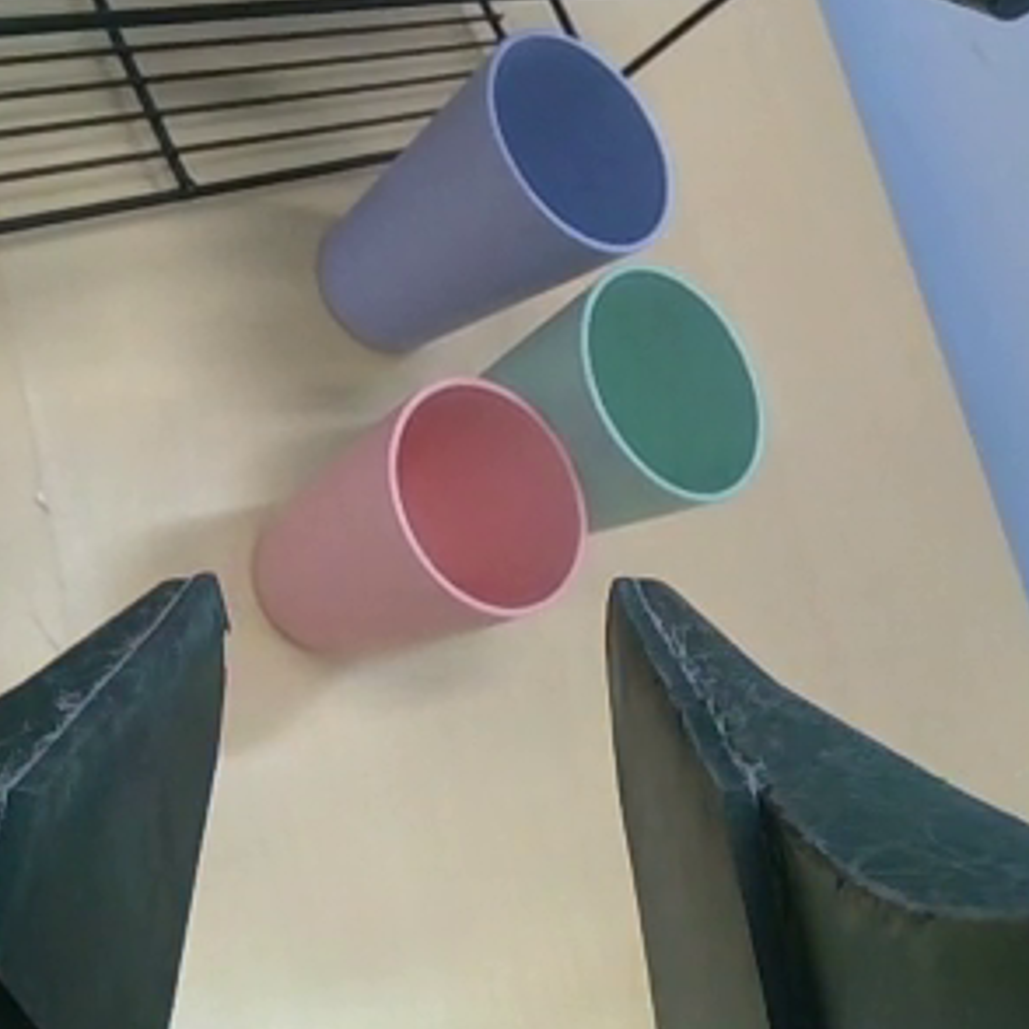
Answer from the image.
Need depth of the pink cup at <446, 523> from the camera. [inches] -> approx. 19 inches
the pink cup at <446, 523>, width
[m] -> approx. 0.07 meters
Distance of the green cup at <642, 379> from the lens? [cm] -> approx. 51 centimeters
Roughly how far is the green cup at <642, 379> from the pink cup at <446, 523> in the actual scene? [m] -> approx. 0.10 meters
